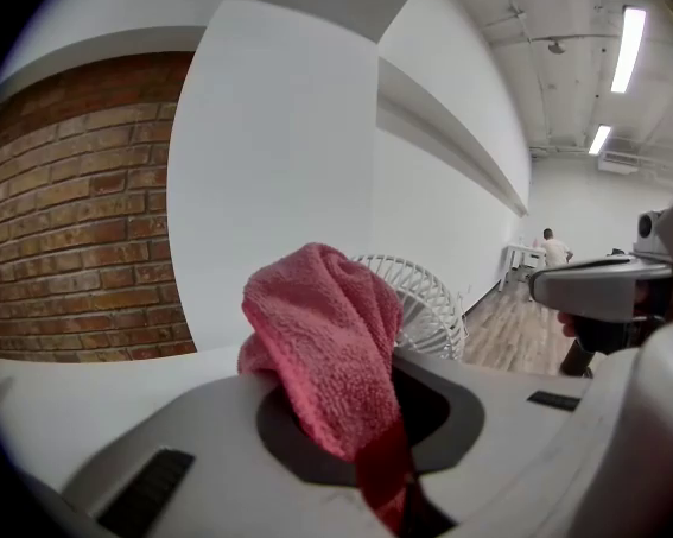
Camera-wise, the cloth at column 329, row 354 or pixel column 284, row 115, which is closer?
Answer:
the cloth at column 329, row 354
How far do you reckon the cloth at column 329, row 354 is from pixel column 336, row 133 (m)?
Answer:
0.397 m
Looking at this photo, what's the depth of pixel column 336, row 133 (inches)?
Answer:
12.3 in
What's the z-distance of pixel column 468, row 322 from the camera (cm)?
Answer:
142.4 cm
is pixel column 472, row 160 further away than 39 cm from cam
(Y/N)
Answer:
Y
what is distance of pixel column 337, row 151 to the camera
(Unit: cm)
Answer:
32.7 cm
